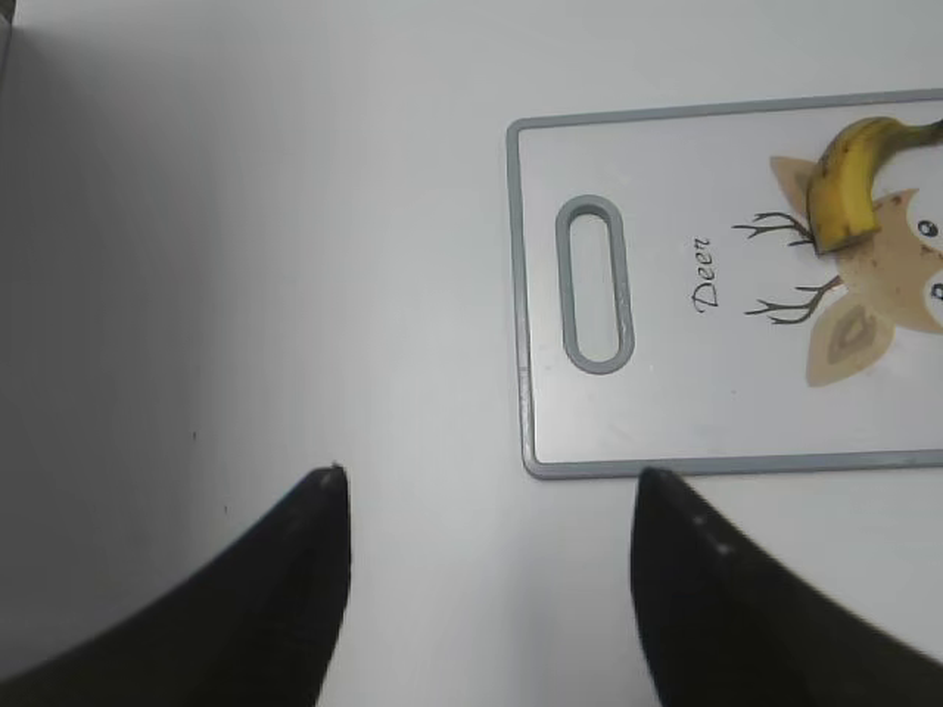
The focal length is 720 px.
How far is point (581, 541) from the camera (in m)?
0.40
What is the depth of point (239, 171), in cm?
47.8
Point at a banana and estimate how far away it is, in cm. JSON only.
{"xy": [843, 220], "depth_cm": 39.9}
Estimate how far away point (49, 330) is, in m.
0.46
